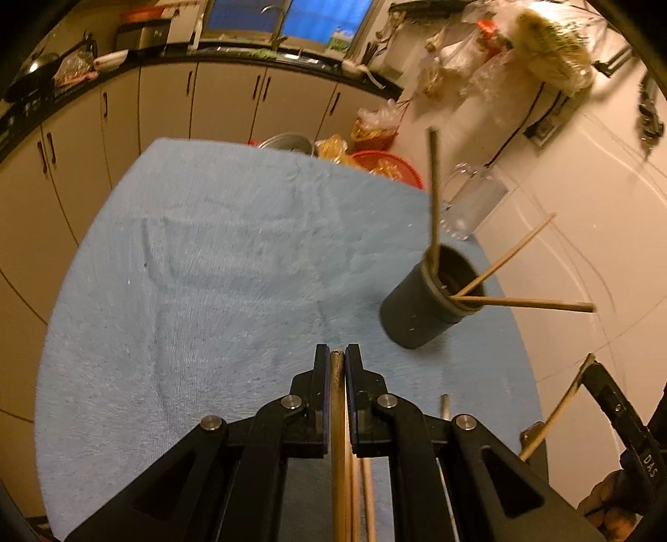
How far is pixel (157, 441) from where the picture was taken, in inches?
About 5.6 in.
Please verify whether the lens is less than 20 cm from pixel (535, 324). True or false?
False.
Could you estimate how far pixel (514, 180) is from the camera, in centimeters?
About 51.3 cm.
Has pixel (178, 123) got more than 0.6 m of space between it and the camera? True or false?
True.
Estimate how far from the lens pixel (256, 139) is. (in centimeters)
About 123.4 cm.
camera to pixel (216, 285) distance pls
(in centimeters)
About 24.2 cm.
